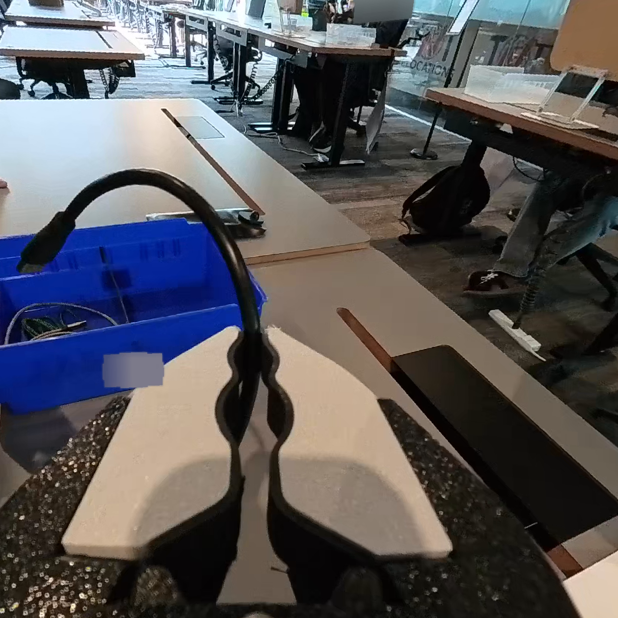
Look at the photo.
[request] please estimate depth for point (211, 263)
(Unit: centimeters) Tell me briefly.
[reply] I'd say 57.1 cm.
[request] Distance from point (345, 170) to point (362, 466), in centimeters? Tell me briefly.
[reply] Close to 357.6 cm.
[request] Need the farther of point (337, 23) and point (362, 466) from the camera. Tell me briefly.
[reply] Point (337, 23), by depth.
[request] I need to know: is point (449, 367) over 24 cm from the camera?
[reply] yes
